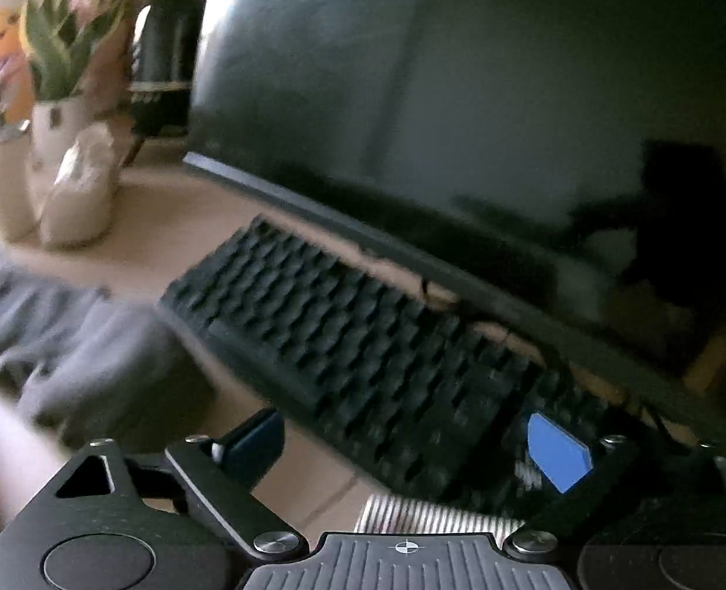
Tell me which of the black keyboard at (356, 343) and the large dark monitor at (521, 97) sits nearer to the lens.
large dark monitor
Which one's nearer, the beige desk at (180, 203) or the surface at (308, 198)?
surface at (308, 198)
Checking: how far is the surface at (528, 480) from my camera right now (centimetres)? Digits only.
23.0
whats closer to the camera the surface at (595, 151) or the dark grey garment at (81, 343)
surface at (595, 151)
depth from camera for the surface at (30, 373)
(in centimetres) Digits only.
26.4
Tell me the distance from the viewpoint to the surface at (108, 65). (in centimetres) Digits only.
65.8
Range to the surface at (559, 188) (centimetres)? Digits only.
21.0
